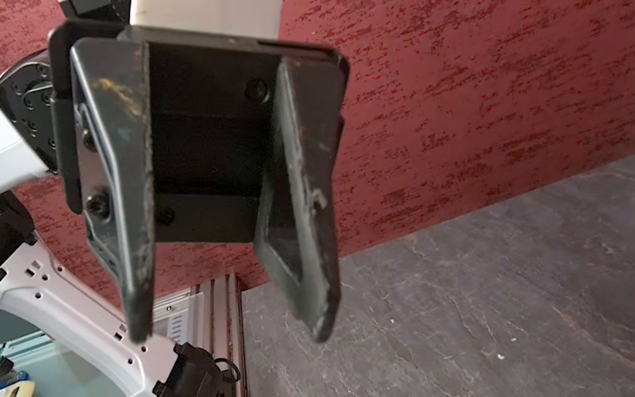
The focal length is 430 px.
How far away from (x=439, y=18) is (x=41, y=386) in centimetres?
83.3

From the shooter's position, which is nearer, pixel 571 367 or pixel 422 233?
pixel 571 367

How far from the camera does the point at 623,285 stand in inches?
22.90

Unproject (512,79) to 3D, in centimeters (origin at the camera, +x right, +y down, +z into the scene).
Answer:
(28.1, -16.0, 72.3)

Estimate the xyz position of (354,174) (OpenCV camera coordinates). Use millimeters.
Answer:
(55, -33, 742)

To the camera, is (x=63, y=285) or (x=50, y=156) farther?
(x=63, y=285)

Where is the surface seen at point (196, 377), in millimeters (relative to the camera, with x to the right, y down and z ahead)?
(-135, 188, 456)

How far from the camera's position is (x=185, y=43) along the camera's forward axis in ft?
0.437

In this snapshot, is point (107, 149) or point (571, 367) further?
point (571, 367)

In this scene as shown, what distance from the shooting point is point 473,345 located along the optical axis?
1.832ft

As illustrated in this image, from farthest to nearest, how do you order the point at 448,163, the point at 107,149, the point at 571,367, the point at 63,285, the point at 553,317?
the point at 448,163, the point at 553,317, the point at 571,367, the point at 63,285, the point at 107,149

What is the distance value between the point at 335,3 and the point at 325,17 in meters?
0.019

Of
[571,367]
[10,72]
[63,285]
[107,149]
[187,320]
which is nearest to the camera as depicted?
[107,149]

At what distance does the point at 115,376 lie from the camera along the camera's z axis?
15.98 inches

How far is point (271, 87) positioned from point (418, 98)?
587 mm

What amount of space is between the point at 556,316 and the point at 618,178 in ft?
0.913

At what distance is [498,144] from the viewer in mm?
771

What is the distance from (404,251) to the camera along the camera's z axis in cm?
72.3

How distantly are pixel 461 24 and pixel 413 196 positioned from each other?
25.3cm

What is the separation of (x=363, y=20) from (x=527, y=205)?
0.366 meters

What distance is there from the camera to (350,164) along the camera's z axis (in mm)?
730

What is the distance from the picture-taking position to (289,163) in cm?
12.3

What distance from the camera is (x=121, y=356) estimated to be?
40.4 cm
